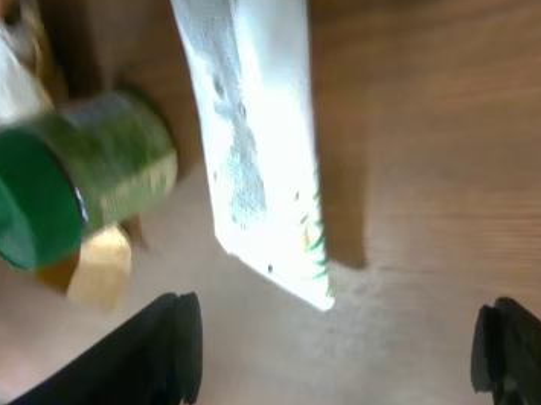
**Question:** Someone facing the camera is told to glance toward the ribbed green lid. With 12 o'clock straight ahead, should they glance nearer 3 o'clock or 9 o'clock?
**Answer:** 3 o'clock

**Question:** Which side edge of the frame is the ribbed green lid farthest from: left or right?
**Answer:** right

